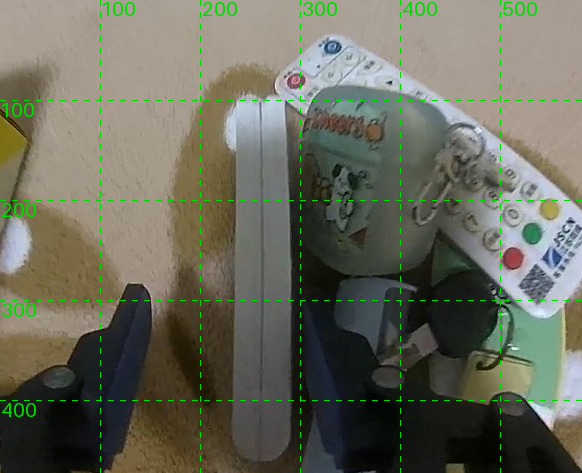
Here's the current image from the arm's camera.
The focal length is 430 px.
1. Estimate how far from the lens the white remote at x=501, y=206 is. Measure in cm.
13.6
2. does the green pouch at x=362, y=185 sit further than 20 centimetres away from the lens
No
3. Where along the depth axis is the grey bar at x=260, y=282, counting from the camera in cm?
11.3
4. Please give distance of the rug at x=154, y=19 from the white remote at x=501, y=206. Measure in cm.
19.1
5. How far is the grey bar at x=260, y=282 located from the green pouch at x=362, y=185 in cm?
3.8
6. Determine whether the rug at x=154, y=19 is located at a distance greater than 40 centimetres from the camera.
No
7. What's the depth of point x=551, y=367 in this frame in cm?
13.2
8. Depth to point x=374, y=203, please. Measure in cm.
11.3
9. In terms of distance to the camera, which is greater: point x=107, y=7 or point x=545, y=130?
point x=107, y=7
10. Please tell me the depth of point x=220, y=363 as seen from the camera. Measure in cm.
14.9
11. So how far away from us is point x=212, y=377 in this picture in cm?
14.8
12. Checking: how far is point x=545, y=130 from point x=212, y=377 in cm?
17.7
